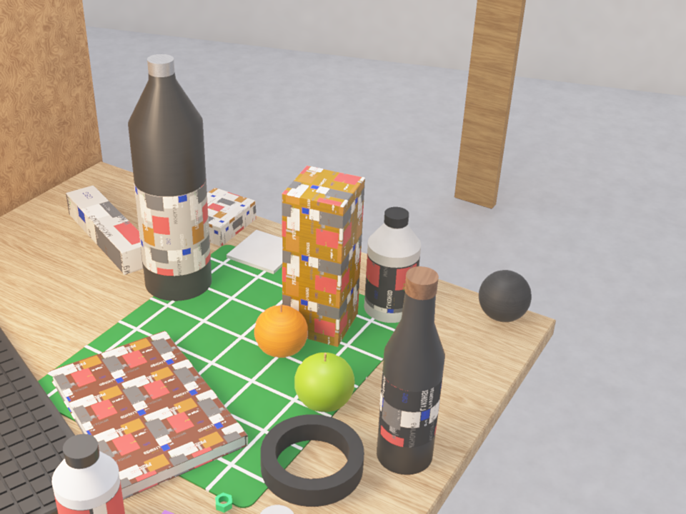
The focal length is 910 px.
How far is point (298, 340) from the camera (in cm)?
105.9
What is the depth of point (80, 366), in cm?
103.5
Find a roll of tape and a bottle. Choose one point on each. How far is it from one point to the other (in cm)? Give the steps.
Roll of tape: at (311, 487), depth ≈ 88.8 cm
Bottle: at (411, 380), depth ≈ 86.9 cm
Difference in the image plane ≈ 14.4 cm
Depth difference = 88.8 - 86.9 = 1.9 cm
Distance = √(difference in the image plane² + depth difference²) = √(14.4² + 1.9²) = 14.5 cm
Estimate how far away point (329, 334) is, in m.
1.099
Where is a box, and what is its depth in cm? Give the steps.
Location: (323, 250)
Edges: (315, 341), (324, 169)
Span in the image = √((324 - 315)² + (341 - 169)²) = 172 px
Real span ≈ 21.2 cm
Distance = focal length · real span / span in the image = 910 · 21.2 / 172 = 112.2 cm
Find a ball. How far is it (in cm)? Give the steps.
Location: (504, 295)
Edges: (479, 296), (531, 296)
Span in the image = 531 - 479 = 52 px
Real span ≈ 6.4 cm
Distance = focal length · real span / span in the image = 910 · 6.4 / 52 = 112.0 cm
